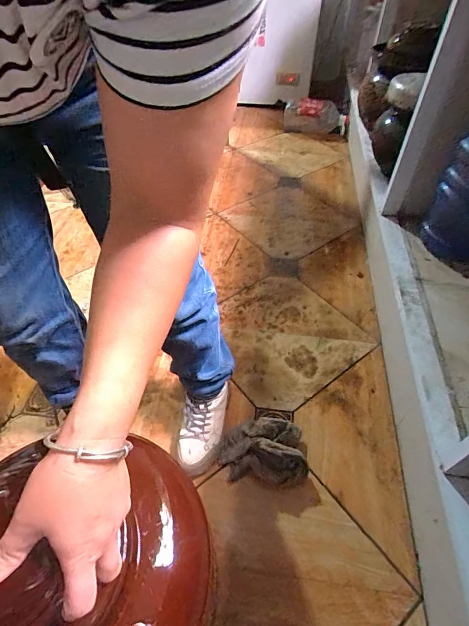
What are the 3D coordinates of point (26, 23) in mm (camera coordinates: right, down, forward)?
(-104, -145, 182)

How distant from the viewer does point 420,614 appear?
2.291 ft

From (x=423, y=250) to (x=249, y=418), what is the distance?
73.3 cm

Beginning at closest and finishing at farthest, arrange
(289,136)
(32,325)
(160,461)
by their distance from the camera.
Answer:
(160,461) < (32,325) < (289,136)

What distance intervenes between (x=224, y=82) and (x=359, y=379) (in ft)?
3.106

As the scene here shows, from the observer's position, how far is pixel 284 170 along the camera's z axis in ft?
6.632

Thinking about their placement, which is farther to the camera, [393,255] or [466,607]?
[393,255]

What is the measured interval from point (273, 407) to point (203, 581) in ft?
1.989

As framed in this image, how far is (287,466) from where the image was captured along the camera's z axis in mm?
829

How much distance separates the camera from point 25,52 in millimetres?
203

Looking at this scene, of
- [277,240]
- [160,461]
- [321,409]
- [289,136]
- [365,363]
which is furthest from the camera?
[289,136]

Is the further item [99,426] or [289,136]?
[289,136]

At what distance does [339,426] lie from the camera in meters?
0.916

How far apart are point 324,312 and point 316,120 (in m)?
1.456

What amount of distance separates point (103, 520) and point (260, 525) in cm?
62.4

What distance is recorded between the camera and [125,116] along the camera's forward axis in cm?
25.2

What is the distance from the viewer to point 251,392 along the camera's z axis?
102.3 centimetres

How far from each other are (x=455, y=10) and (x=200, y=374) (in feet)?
3.419

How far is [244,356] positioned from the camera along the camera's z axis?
3.635ft

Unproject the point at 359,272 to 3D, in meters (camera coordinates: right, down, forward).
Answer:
(0.461, -0.150, 1.338)

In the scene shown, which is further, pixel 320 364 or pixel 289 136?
pixel 289 136

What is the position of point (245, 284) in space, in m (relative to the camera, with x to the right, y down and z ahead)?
(0.040, -0.105, 1.321)

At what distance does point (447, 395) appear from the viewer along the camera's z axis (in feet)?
2.542
